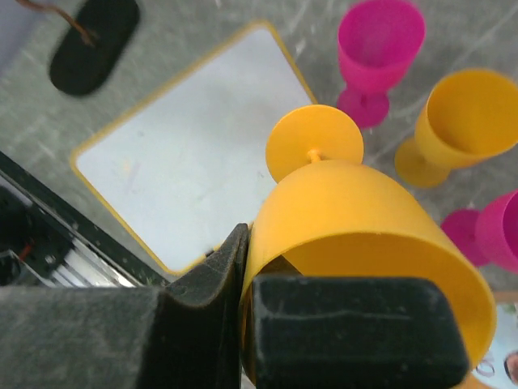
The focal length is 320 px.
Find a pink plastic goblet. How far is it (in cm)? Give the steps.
Pixel: (382, 32)
Edge pixels: (338, 41), (403, 75)
Size in pixels = √((403 - 338)² + (75 - 41)²) = 73 px
True size ≈ 7.5 cm
Depth = focal length × true size / size in pixels = 320 × 7.5 / 73 = 32.9 cm
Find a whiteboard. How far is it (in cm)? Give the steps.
Pixel: (179, 170)
Edge pixels: (118, 219), (304, 85)
Size in pixels = √((304 - 118)² + (219 - 85)²) = 229 px
True size ≈ 29.4 cm
Depth = focal length × true size / size in pixels = 320 × 29.4 / 229 = 41.1 cm
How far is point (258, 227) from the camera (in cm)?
11.5
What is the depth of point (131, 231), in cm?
42.0
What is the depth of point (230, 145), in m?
0.406
